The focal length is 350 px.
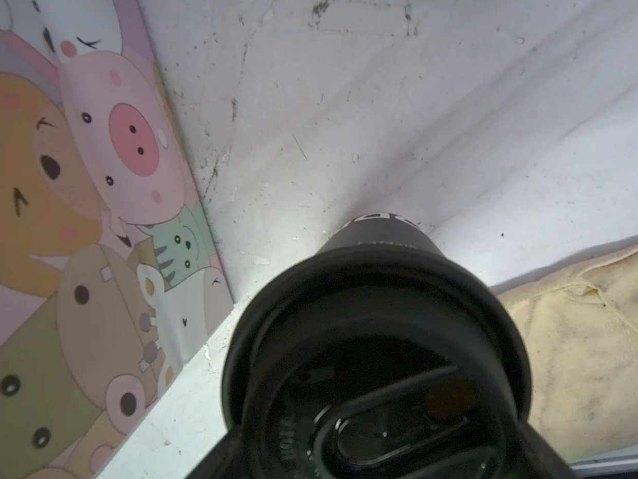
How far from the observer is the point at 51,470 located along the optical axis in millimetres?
111

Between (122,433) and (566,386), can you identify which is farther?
(566,386)

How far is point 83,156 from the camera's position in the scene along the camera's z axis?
0.14m

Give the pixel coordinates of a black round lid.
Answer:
[370, 373]

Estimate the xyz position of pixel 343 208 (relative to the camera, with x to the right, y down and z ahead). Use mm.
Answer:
(15, -17, 198)

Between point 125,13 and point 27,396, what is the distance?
0.505 feet

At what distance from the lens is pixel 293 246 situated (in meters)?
0.21

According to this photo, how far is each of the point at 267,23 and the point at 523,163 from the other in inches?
5.82

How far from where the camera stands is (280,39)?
180 millimetres

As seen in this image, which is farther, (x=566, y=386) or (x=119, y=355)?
(x=566, y=386)

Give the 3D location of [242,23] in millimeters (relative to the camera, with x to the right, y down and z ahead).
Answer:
(-36, -100, 182)

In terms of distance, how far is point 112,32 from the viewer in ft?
0.55

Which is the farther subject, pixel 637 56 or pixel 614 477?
pixel 614 477

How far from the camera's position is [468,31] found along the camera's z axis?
0.16m

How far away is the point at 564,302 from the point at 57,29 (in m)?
0.26

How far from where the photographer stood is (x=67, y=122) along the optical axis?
0.14 meters

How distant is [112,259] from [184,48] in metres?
0.11

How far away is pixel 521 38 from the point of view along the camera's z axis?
155mm
